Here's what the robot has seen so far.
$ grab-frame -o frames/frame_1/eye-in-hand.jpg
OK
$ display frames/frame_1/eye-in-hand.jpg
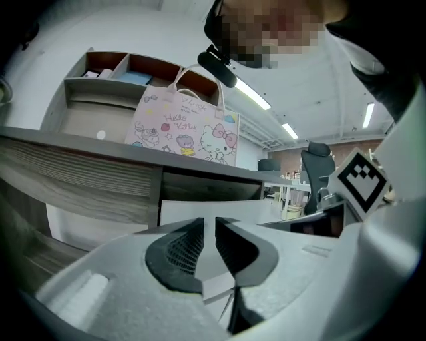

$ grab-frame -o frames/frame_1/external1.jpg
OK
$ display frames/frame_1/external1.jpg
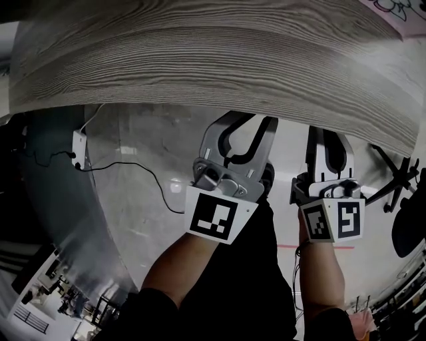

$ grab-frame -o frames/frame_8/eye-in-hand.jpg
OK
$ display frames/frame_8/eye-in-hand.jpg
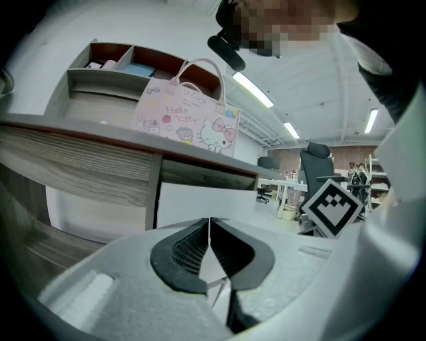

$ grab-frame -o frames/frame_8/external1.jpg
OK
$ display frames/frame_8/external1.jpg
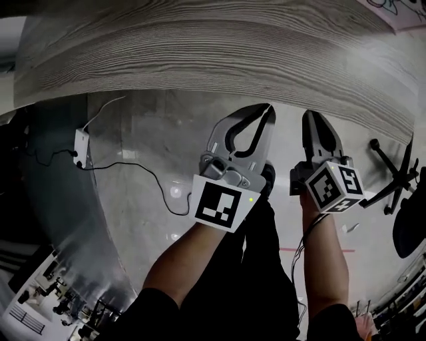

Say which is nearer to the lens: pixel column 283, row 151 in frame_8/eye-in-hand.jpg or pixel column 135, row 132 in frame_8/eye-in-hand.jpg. pixel column 135, row 132 in frame_8/eye-in-hand.jpg
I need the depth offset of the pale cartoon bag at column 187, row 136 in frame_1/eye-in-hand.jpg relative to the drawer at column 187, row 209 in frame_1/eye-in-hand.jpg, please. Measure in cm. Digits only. 18.4
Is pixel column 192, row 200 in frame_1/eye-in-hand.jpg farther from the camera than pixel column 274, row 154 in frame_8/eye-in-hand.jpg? No.
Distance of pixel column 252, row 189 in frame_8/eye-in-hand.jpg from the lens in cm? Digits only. 23.5
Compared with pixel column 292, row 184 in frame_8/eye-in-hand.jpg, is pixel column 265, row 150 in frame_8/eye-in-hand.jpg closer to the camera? No.
